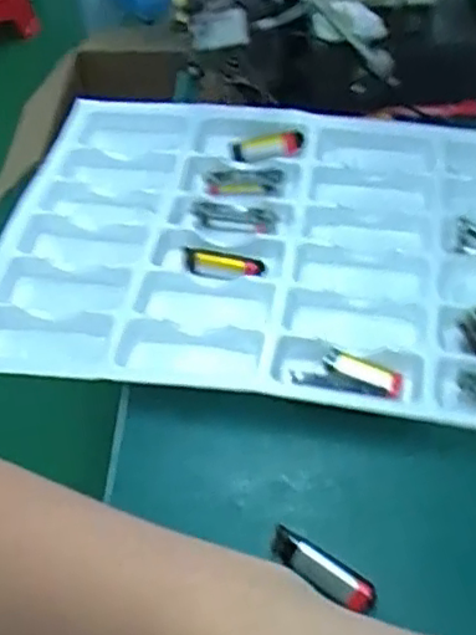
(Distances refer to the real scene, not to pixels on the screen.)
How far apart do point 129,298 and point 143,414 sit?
0.099 m

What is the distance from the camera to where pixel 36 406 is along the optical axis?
1.743 feet

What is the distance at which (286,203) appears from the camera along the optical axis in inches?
25.27

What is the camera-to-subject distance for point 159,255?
60.7cm

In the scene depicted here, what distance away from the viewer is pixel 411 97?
76.1 cm

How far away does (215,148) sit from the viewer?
27.34 inches

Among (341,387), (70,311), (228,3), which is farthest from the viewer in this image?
(228,3)

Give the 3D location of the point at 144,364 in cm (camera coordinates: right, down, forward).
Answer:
(-6.7, 3.4, 53.7)

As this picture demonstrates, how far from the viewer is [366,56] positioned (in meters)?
0.698

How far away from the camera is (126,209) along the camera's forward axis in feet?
2.188

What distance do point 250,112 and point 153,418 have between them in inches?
12.87

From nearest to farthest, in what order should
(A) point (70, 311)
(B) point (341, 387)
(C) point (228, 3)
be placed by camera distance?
(B) point (341, 387)
(A) point (70, 311)
(C) point (228, 3)

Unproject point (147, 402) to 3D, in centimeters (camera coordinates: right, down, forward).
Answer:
(-6.3, 5.9, 51.7)

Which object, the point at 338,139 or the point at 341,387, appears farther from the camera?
the point at 338,139

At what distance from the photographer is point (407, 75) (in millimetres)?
738

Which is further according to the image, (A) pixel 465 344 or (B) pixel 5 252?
(B) pixel 5 252

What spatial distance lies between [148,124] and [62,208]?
131 mm

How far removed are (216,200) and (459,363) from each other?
0.262 metres

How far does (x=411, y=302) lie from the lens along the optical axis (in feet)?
1.858

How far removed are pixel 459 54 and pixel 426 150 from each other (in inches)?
4.61

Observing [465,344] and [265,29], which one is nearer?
[465,344]

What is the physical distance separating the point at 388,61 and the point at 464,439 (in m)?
0.389

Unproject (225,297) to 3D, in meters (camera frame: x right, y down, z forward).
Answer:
(-0.009, -0.015, 0.575)
